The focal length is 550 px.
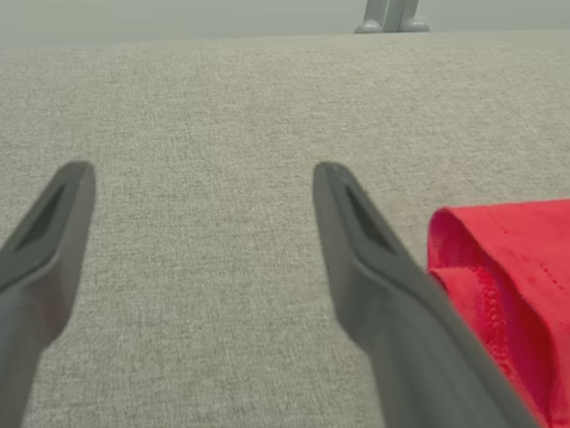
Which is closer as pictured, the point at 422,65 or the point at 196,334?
the point at 196,334

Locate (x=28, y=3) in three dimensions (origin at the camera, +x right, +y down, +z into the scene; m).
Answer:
(-0.319, -0.264, 0.626)

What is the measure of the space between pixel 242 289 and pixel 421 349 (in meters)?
0.149

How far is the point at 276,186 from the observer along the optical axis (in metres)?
0.267

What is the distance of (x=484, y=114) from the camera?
337 mm

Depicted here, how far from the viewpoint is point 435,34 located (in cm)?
45.9

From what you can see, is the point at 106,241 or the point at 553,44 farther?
the point at 553,44

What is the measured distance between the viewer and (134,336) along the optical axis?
200 millimetres

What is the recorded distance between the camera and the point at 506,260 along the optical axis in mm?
197

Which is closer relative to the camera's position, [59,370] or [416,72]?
[59,370]

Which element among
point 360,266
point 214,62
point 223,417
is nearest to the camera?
point 360,266

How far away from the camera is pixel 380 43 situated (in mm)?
427

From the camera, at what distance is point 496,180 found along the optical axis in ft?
0.946

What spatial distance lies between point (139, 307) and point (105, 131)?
0.119m

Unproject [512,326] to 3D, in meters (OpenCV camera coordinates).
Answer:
(0.070, 0.034, 0.191)

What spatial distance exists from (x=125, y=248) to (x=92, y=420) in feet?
0.240

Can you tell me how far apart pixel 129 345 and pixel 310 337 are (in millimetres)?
66

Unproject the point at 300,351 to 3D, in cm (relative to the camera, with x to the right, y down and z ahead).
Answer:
(0.5, 4.8, 20.6)

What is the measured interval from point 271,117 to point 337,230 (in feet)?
0.741

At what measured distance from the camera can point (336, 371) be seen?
202 mm

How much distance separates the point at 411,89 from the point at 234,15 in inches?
16.91

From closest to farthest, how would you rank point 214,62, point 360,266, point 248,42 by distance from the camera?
point 360,266 < point 214,62 < point 248,42

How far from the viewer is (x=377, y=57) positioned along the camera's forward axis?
0.398 metres
